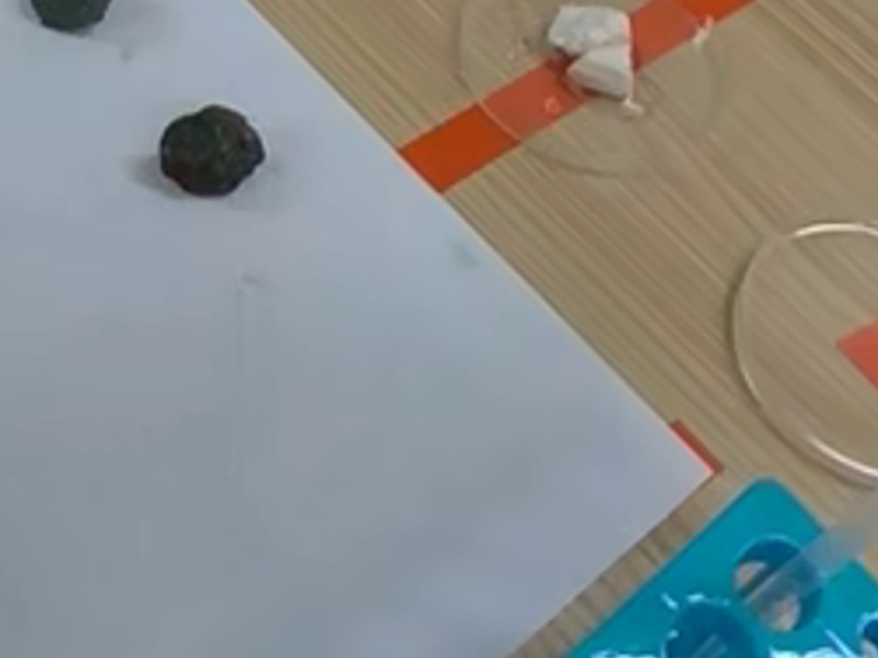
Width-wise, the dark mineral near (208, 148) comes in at 1 inch.
